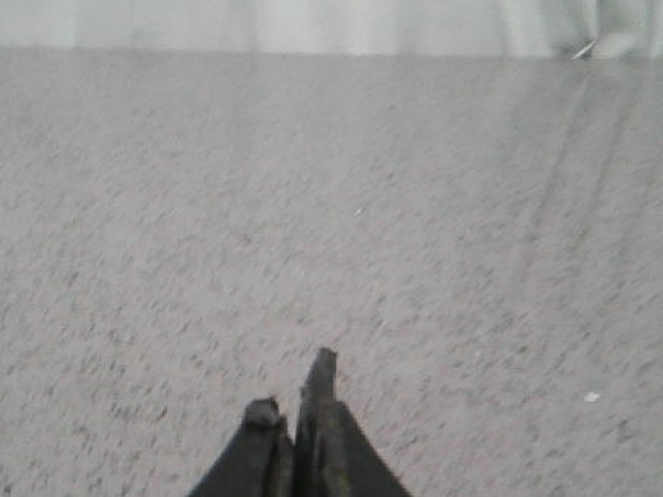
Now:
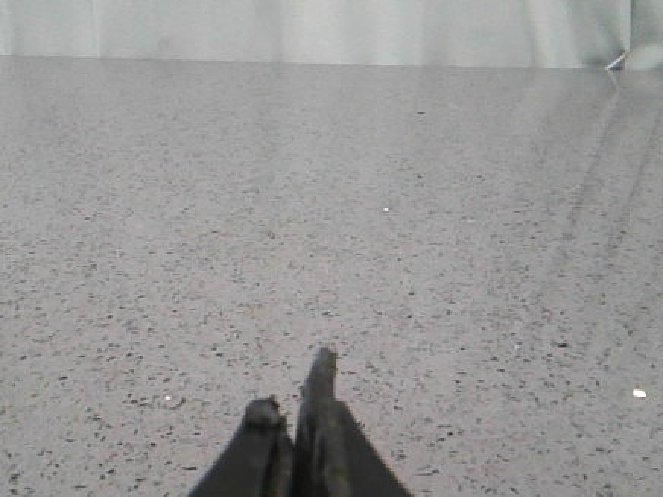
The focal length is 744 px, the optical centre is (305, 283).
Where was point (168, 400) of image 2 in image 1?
[150, 411]
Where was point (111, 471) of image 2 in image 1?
[99, 482]
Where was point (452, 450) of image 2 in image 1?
[418, 454]
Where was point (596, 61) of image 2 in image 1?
[564, 49]
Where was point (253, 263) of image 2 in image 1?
[230, 269]
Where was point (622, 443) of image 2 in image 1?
[574, 445]
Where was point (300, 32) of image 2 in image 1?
[274, 23]
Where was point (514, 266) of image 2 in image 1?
[480, 269]
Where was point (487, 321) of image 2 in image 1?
[452, 326]
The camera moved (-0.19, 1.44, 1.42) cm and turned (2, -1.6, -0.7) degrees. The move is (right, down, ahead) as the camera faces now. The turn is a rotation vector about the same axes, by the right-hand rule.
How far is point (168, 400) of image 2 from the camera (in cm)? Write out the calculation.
In image 1: (150, 411)
Lens distortion: small
With the camera's turn undone = (150, 411) rotated by (-2, 1.6, 0.7) degrees = (169, 435)
Disparity in y = 435 - 400 = 35 px
Pixels from centre = 435 - 283 = 152 px
Depth = (focal length * move down - pixels from centre * move ahead) / disparity = (744 * 1.44 - 152 * 1.42) / 35 = (1071.36 - 215.84) / 35 = 855.52 / 35 = 24.4 cm
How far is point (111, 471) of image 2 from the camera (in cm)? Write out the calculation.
In image 1: (99, 482)
Lens distortion: small
With the camera's turn undone = (99, 482) rotated by (-2, 1.6, 0.7) degrees = (117, 506)
Disparity in y = 506 - 471 = 35 px
Pixels from centre = 506 - 283 = 223 px
Depth = (focal length * move down - pixels from centre * move ahead) / disparity = (744 * 1.44 - 223 * 1.42) / 35 = (1071.36 - 316.66) / 35 = 754.7 / 35 = 21.6 cm
